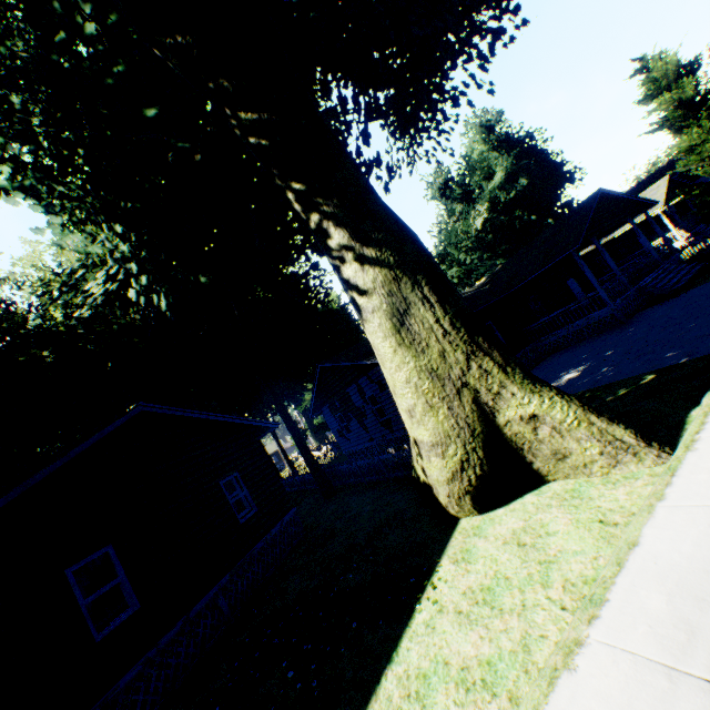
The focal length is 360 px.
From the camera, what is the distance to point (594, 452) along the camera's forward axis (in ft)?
20.8

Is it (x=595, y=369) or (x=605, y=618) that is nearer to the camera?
(x=605, y=618)

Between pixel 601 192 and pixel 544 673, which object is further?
pixel 601 192

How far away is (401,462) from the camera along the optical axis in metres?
13.3

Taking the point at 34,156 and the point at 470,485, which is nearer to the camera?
the point at 470,485

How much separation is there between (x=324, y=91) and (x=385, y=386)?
15.2 m

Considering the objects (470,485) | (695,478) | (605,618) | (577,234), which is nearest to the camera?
(605,618)

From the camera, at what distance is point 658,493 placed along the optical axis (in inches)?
196

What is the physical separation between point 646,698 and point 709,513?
2.43 m

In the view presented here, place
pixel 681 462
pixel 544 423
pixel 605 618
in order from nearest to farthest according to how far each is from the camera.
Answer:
pixel 605 618 < pixel 681 462 < pixel 544 423

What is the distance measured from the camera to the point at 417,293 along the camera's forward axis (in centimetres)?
827

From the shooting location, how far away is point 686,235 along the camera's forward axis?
104ft

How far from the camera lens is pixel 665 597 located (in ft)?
11.7

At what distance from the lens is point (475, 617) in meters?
4.90

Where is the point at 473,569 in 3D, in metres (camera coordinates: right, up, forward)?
(1.97, -3.59, 5.93)

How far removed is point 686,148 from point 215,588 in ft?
116

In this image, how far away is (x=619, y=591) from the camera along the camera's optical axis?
12.8ft

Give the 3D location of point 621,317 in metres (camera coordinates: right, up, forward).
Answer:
(13.03, 1.82, 17.34)

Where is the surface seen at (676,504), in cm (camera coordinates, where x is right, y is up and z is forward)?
(417, -194, 461)

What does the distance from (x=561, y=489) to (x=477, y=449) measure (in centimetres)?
163

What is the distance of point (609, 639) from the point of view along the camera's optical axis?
3.48m

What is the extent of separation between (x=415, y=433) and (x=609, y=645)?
207 inches

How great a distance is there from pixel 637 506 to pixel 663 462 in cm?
114
